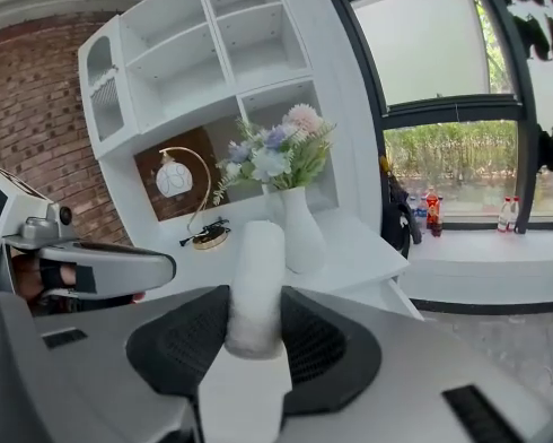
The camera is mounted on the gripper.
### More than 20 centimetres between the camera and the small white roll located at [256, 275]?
No.

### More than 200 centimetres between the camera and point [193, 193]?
No.

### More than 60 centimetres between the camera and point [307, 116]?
No.

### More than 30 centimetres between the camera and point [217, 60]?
Yes.

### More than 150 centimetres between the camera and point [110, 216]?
No.

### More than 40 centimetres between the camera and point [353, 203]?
Yes.

